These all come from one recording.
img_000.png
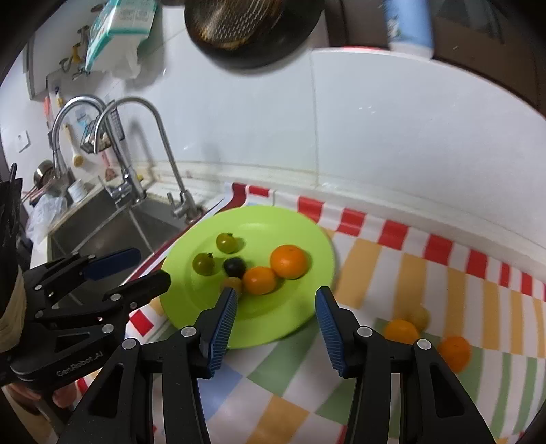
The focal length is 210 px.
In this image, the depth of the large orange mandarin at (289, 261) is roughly 21.7cm.
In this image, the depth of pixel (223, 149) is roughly 36.6cm.
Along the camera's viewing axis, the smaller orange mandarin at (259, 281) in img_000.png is 21.1cm out.
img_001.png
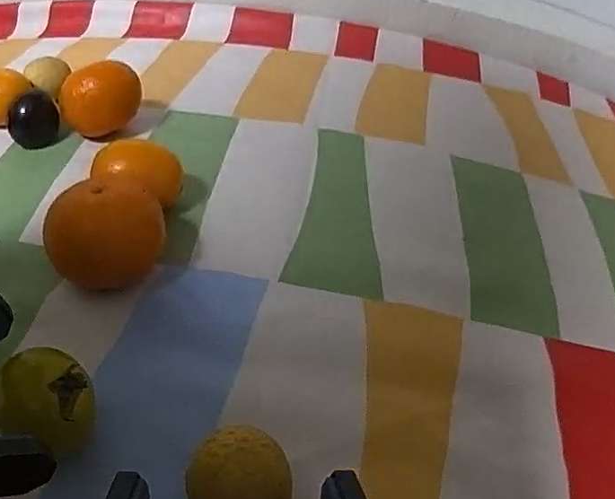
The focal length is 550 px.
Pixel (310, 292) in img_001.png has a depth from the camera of 18.8cm.
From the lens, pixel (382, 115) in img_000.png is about 19.9cm away.
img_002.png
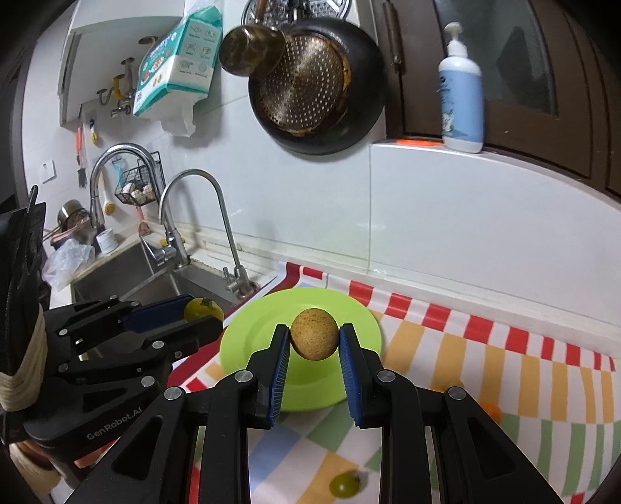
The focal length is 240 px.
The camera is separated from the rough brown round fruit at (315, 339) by 10.8cm.
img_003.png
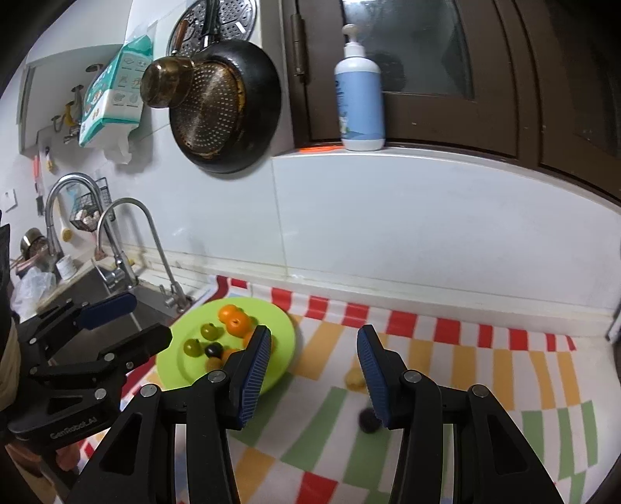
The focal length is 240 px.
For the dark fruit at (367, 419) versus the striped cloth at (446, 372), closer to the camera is the dark fruit.
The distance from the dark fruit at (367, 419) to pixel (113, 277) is 66.5cm.
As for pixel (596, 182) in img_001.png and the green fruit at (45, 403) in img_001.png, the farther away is pixel (596, 182) in img_001.png.
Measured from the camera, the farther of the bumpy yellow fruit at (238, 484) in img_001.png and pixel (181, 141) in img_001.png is pixel (181, 141) in img_001.png.
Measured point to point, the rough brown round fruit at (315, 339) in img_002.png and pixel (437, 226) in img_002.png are 26.6cm apart.
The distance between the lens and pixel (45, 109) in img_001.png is 23.5cm.
